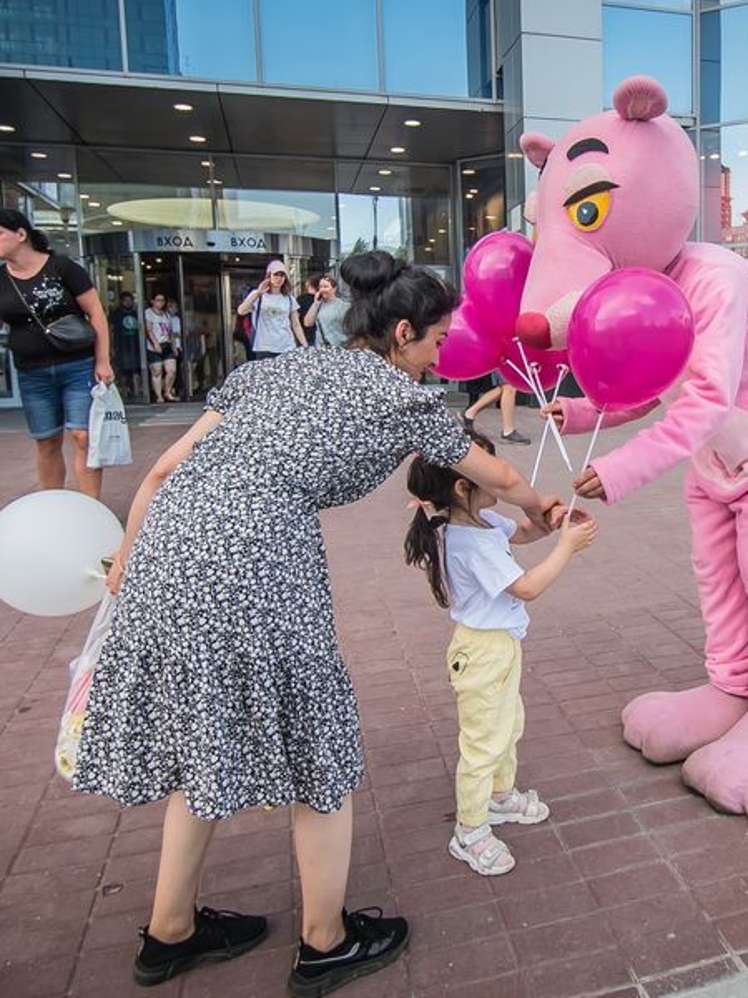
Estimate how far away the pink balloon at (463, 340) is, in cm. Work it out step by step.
Endpoints: (452, 314), (500, 364)
True size ≈ 21.5 cm
Size in the image = √((500 − 452)² + (364 − 314)²) = 69 px
Focal length ≈ 930 px
Distance = focal length × true size / size in the image = 930 × 21.5 / 69 = 289.8 cm
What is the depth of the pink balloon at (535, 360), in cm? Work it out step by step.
Endpoints: (503, 362), (566, 376)
True size ≈ 20.1 cm
Size in the image = √((566 − 503)² + (376 − 362)²) = 65 px
Distance = focal length × true size / size in the image = 930 × 20.1 / 65 = 287.6 cm
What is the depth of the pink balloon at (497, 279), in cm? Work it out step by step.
Endpoints: (505, 230), (483, 336)
True size ≈ 32.8 cm
Size in the image = √((505 − 483)² + (336 − 230)²) = 108 px
Distance = focal length × true size / size in the image = 930 × 32.8 / 108 = 282.4 cm
